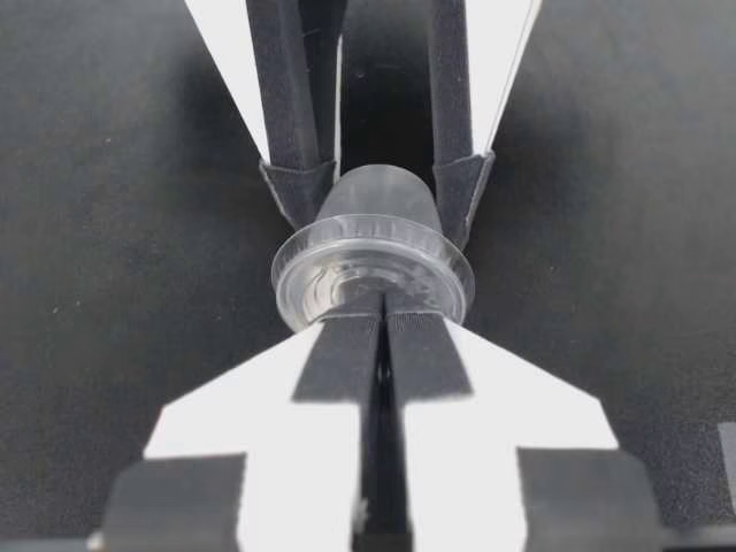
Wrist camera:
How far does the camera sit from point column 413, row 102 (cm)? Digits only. 21.2
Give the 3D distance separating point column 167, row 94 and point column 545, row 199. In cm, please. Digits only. 11.3
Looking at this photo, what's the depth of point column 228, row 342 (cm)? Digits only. 18.6
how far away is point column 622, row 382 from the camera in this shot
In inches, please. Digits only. 7.1
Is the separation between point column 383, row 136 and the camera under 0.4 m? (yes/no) yes
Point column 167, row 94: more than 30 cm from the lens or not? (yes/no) no
